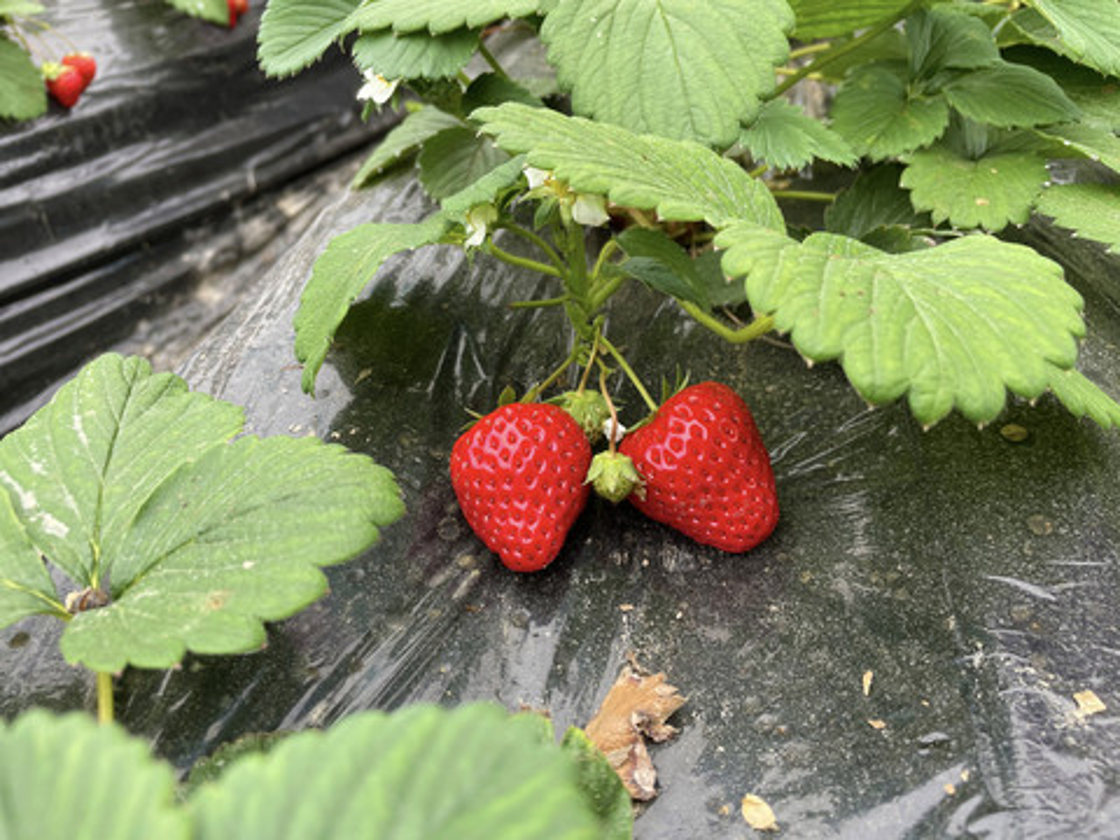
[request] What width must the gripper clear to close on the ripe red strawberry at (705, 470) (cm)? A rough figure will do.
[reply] 3
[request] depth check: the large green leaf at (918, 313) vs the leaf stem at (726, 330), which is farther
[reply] leaf stem
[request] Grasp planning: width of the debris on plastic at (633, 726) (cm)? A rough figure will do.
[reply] 2
